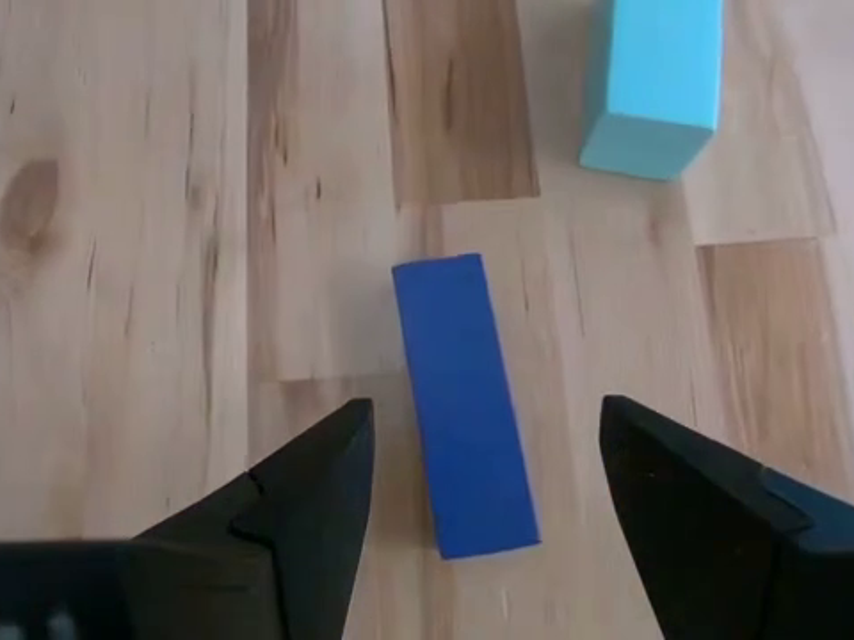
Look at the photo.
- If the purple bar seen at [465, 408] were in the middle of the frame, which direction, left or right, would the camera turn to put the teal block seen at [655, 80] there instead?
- Right
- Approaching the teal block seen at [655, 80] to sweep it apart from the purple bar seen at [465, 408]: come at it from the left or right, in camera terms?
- Left
